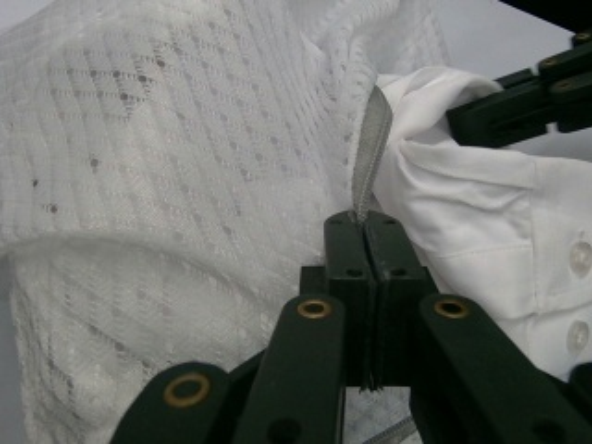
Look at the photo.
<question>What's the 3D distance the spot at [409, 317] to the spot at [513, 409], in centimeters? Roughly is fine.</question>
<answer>3 centimeters</answer>
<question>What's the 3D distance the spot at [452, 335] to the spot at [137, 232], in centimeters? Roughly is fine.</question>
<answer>8 centimeters</answer>
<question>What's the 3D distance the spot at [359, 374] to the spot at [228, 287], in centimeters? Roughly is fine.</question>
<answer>5 centimeters</answer>
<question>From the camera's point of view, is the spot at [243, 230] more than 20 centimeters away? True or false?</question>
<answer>false</answer>
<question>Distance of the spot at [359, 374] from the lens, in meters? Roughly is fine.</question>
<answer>0.08 meters</answer>
